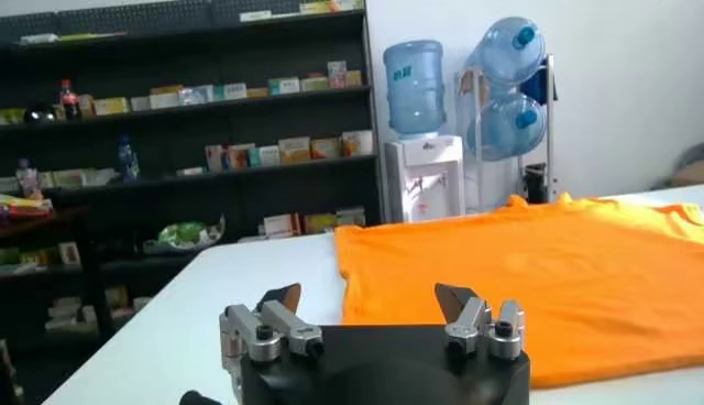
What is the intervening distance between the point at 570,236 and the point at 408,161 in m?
1.065

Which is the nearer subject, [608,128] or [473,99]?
[473,99]

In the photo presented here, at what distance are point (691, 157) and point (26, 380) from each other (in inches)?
140.08

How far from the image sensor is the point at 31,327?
1.981 metres

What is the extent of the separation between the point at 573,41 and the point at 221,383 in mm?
2228

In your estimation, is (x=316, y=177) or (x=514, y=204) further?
(x=316, y=177)

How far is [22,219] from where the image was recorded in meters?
1.359

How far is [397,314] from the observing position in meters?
0.380

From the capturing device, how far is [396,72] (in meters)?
1.564

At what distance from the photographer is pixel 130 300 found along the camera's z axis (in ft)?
6.479

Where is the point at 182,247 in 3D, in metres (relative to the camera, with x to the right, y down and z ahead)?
(-0.802, 0.182, 1.704)

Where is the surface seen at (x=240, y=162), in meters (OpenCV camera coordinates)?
(-0.563, -0.231, 1.822)

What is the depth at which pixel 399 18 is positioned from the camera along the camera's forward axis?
177.6 centimetres

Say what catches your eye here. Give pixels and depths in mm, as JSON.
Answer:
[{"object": "table", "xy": [220, 297], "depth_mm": 474}, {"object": "T-shirt", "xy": [529, 286], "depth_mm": 400}]

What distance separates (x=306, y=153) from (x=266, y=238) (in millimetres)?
465

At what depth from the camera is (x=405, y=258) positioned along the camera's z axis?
0.522m

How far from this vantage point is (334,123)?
6.149 ft

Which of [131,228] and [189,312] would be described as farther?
[131,228]
